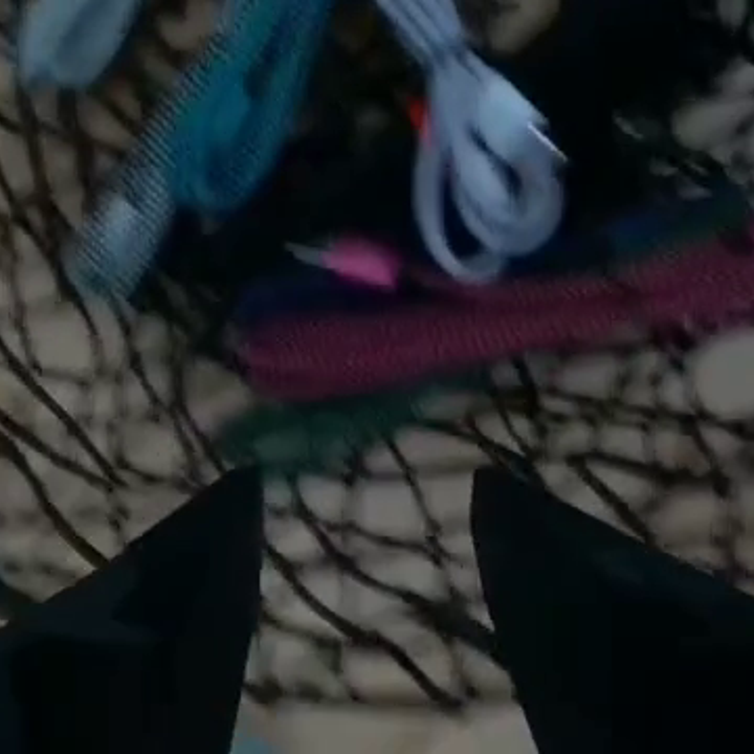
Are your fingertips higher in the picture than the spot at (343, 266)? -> No.
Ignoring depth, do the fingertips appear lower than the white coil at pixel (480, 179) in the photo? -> Yes.
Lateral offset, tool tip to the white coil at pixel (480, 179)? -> Maybe 1.3 inches right.
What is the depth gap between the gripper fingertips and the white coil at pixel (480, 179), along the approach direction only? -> 3.5 inches or so.
